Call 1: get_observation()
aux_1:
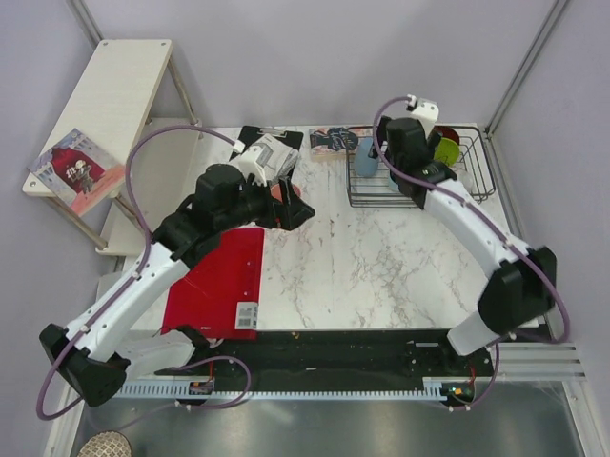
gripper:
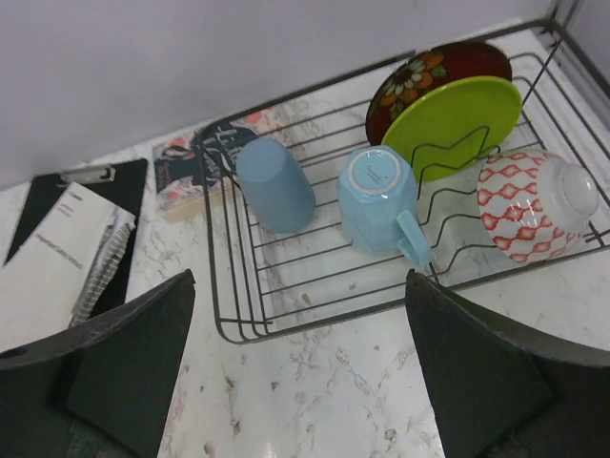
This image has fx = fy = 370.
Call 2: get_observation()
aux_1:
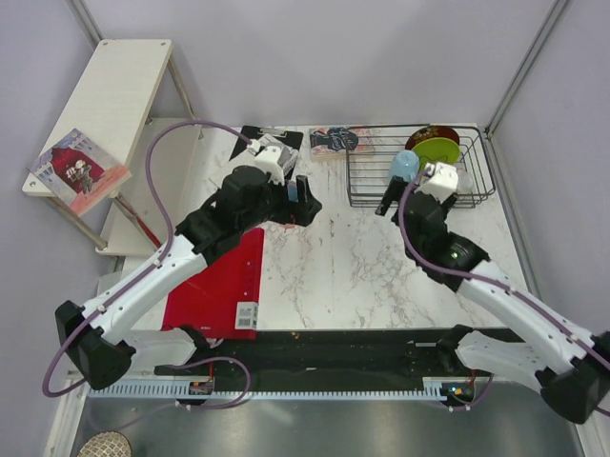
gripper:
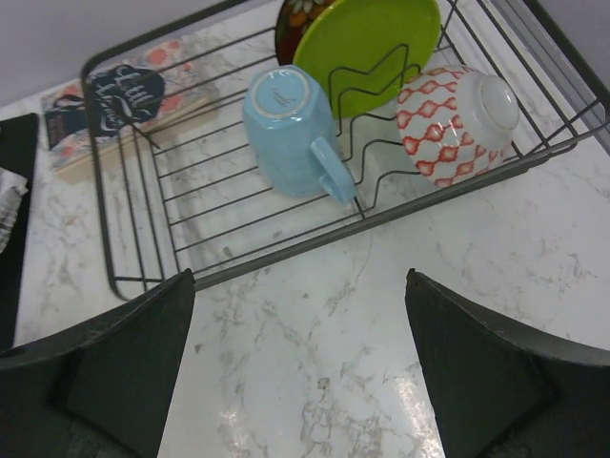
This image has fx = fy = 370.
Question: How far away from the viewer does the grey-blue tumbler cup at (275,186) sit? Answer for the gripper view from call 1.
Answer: The distance from the camera to the grey-blue tumbler cup at (275,186) is 0.37 m.

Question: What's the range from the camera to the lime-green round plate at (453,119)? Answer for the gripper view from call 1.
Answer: In camera coordinates, the lime-green round plate at (453,119) has a depth of 0.37 m.

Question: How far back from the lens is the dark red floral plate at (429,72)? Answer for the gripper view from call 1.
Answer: Along the camera's viewing axis, the dark red floral plate at (429,72) is 0.35 m out.

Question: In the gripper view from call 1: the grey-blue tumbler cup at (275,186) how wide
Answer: Edge to edge, the grey-blue tumbler cup at (275,186) spans 0.07 m.

